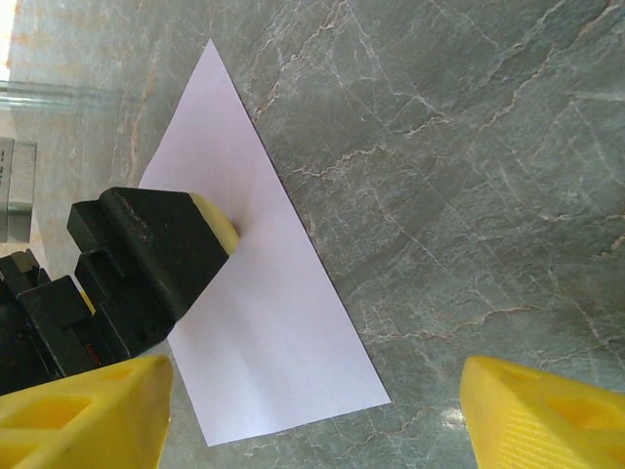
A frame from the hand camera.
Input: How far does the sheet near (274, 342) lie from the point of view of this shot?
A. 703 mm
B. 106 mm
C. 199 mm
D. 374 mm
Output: C
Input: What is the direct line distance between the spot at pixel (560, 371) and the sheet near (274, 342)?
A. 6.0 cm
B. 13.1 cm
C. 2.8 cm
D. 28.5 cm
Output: B
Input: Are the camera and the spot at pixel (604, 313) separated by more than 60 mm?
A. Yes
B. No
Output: A
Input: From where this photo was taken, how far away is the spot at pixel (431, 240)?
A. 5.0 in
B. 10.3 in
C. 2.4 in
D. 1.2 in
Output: A
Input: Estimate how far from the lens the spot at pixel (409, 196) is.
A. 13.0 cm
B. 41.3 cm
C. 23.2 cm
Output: A
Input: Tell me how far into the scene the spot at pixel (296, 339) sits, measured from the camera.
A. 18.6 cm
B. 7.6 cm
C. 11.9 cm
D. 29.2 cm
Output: A
